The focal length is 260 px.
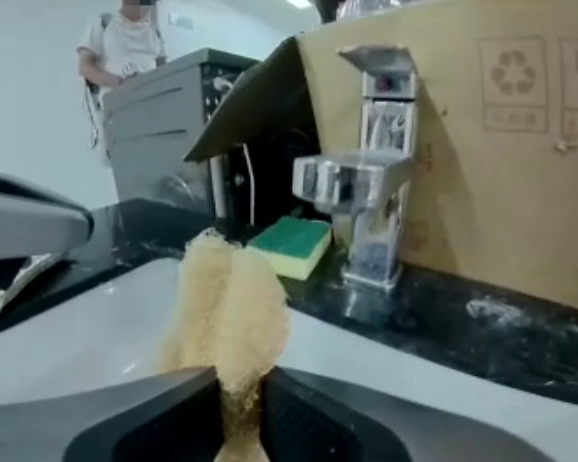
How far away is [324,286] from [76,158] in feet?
7.202

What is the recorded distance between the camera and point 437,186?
0.221m

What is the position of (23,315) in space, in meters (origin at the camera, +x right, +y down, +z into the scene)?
(-0.235, 0.077, 0.159)

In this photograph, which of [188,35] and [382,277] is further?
[188,35]

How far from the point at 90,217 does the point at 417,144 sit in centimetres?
25.3

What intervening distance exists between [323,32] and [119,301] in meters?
0.342

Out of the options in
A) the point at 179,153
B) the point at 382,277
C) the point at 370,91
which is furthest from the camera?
the point at 179,153

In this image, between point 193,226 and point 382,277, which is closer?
point 382,277

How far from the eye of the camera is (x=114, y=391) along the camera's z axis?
6.4 centimetres

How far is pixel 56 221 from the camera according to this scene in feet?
0.361

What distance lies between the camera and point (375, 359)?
0.613 ft

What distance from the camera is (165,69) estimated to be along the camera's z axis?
499 mm

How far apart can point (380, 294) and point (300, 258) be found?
2.88 inches

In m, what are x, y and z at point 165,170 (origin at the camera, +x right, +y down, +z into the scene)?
(-0.313, -0.158, 0.620)

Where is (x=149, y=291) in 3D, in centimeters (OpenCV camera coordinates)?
(-16.0, 7.1, 27.4)

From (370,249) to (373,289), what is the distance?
35 mm

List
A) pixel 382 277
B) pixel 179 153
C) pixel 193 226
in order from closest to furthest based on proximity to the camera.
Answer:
pixel 382 277, pixel 193 226, pixel 179 153

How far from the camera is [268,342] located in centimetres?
9.5

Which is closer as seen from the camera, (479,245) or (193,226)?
(479,245)

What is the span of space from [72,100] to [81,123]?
0.617 feet

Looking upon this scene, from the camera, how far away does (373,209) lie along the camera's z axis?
0.106 m

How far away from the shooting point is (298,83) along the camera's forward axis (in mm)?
378

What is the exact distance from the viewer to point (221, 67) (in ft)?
1.612
